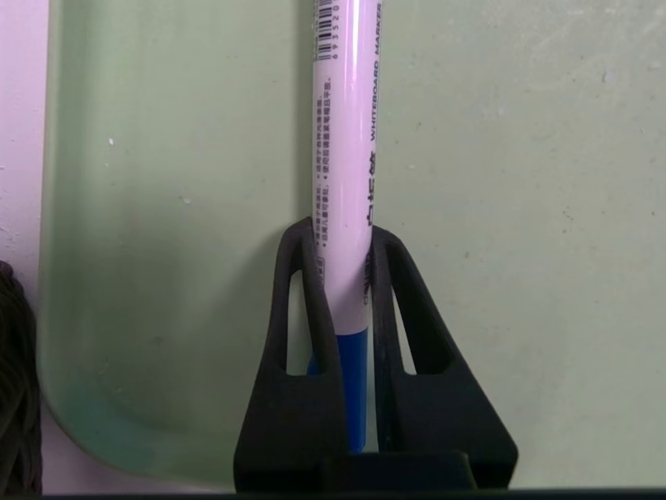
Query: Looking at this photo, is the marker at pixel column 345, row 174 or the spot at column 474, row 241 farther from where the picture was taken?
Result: The spot at column 474, row 241.
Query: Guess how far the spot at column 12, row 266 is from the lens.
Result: 5.1 inches.
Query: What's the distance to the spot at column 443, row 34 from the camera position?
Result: 4.5 inches.
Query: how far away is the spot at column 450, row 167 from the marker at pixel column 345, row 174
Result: 1.3 inches.
